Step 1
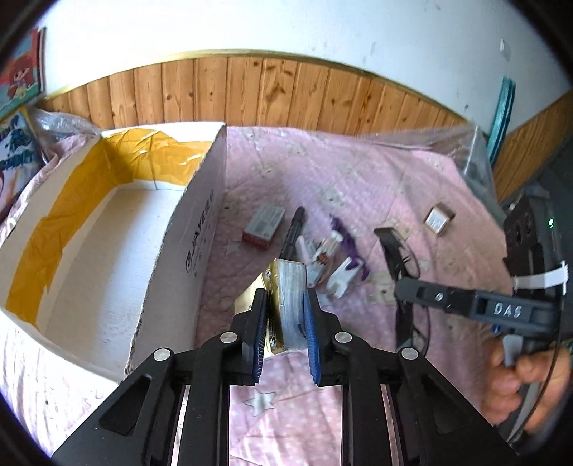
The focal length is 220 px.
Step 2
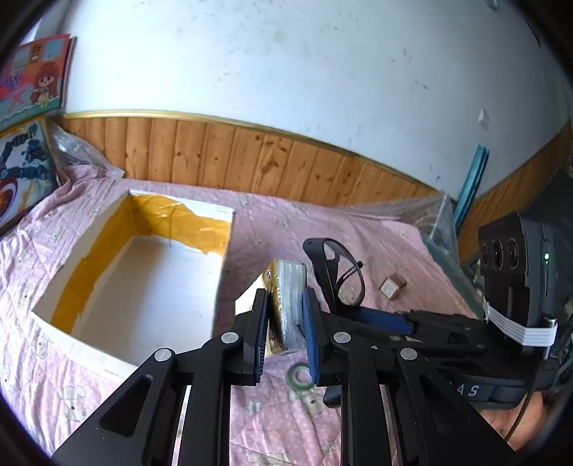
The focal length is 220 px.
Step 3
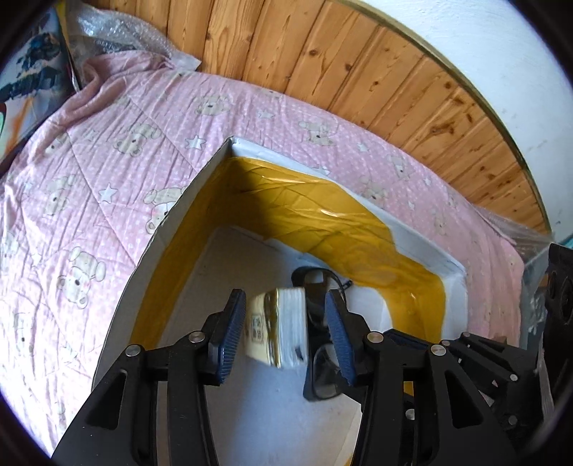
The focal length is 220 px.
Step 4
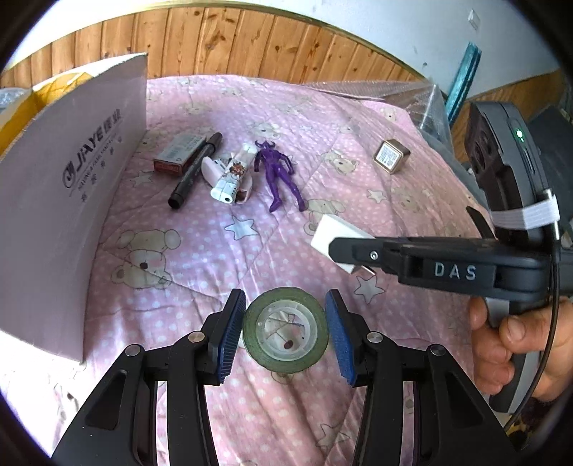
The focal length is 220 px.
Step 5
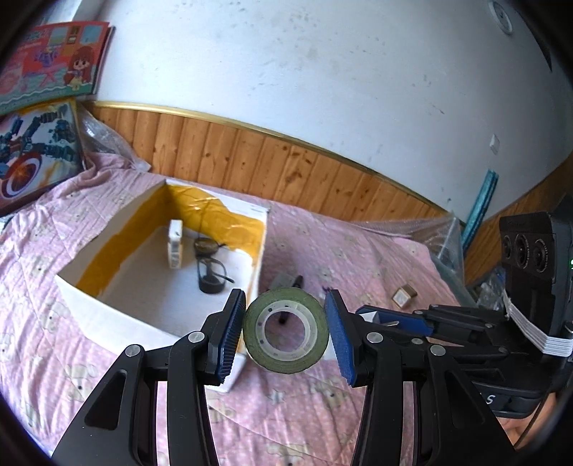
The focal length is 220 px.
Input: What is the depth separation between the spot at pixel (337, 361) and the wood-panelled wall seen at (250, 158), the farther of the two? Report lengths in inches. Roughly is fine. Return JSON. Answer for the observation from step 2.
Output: {"estimate_in": 23}
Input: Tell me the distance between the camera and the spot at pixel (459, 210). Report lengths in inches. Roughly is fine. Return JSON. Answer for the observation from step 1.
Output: {"estimate_in": 18}
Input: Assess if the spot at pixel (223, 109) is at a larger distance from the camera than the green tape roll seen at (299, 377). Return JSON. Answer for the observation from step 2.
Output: {"estimate": true}
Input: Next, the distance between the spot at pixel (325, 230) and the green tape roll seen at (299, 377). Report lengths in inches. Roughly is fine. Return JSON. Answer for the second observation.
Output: {"estimate_in": 18}
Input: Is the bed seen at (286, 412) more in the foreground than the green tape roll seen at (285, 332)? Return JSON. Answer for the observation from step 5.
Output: {"estimate": true}
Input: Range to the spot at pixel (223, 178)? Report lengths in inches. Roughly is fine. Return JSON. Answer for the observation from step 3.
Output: {"estimate_in": 5}
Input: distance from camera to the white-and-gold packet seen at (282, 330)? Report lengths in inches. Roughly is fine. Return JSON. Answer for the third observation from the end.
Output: {"estimate_in": 5}
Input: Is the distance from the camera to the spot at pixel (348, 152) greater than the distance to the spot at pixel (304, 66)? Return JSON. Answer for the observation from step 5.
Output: {"estimate": true}
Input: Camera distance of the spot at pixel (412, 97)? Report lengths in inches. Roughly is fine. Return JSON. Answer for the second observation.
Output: {"estimate_in": 23}
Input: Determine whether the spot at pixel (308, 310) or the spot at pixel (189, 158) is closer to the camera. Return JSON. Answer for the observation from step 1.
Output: {"estimate": "spot at pixel (308, 310)"}
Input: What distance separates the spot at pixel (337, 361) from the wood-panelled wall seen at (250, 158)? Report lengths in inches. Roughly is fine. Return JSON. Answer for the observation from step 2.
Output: {"estimate_in": 27}
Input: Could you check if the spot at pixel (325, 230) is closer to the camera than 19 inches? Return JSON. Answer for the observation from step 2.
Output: {"estimate": false}
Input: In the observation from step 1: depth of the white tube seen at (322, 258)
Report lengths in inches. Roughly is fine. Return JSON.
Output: {"estimate_in": 10}
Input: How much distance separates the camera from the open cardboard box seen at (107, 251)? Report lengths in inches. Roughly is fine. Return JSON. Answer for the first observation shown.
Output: {"estimate_in": 9}
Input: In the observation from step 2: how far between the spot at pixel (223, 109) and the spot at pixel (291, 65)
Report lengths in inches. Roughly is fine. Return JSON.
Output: {"estimate_in": 10}
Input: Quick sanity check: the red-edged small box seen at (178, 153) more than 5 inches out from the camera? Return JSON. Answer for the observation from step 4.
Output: {"estimate": true}
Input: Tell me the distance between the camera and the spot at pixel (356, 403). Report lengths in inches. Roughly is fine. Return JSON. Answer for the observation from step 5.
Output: {"estimate_in": 10}
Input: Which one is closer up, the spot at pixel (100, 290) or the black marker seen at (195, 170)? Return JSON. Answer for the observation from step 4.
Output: {"estimate": "spot at pixel (100, 290)"}
